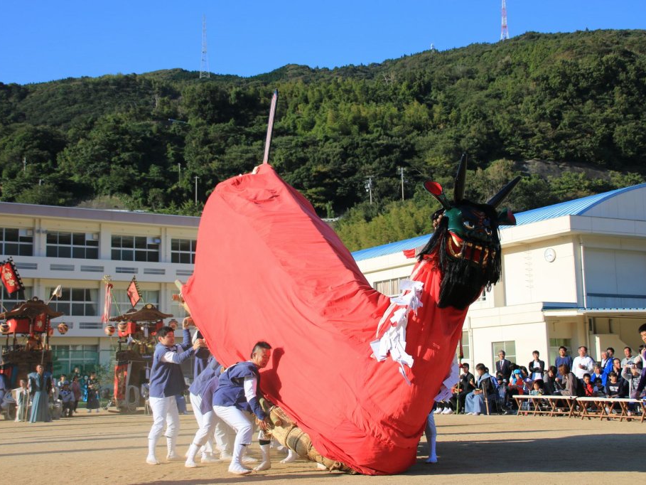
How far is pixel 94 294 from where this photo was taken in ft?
141

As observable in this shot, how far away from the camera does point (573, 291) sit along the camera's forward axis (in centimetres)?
2667

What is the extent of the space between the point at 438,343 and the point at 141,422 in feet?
45.1

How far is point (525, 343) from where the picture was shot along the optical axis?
87.9 feet

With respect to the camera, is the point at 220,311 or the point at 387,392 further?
the point at 220,311

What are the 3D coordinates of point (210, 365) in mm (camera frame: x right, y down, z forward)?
(-1697, 1864, 10719)

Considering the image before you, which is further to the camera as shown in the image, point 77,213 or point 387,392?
point 77,213

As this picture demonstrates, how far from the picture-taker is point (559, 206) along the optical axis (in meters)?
30.9

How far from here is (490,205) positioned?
8745 millimetres

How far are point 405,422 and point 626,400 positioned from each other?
33.0 feet

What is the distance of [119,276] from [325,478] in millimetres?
36541

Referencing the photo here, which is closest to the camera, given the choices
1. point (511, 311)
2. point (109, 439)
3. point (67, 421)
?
point (109, 439)

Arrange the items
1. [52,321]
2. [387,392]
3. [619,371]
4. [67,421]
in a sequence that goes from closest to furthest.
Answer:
[387,392] → [619,371] → [67,421] → [52,321]

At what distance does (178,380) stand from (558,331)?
1934 centimetres

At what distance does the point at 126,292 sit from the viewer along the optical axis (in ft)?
143

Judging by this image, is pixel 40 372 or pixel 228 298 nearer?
pixel 228 298

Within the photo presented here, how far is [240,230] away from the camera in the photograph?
36.1ft

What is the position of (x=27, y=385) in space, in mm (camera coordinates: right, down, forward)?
(-9489, 4574, 22647)

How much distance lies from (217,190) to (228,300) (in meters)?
2.63

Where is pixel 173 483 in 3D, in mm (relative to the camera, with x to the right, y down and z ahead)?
(-1720, 2772, 8163)

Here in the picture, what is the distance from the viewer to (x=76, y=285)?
42.2 m

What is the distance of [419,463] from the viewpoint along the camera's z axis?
30.9ft

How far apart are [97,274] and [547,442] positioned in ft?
115
